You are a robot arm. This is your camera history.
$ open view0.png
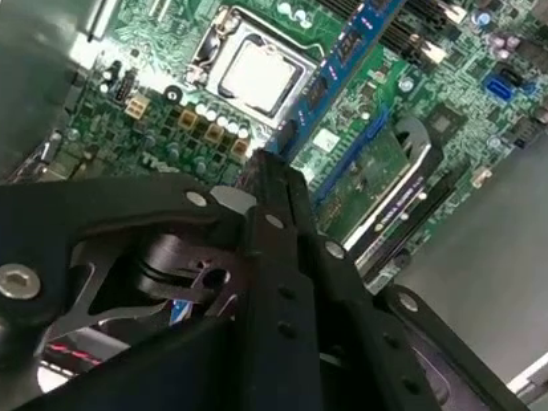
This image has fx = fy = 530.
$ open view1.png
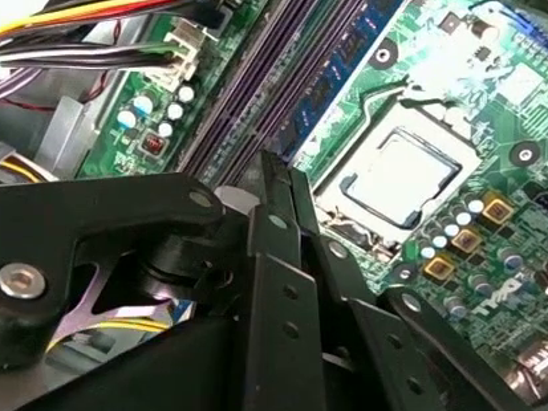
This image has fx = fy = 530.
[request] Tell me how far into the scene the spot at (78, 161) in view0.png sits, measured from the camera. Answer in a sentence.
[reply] It's about 0.335 m away.
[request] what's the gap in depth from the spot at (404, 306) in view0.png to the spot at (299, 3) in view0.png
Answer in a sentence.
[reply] Depth difference is 0.165 m.
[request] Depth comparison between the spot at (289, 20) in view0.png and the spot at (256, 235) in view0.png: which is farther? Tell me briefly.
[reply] Looks like the spot at (289, 20) in view0.png.
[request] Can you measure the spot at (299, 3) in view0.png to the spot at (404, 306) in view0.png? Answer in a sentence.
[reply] It comes to 0.214 m.
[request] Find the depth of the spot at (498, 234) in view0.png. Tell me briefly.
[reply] Looks like 0.313 m.
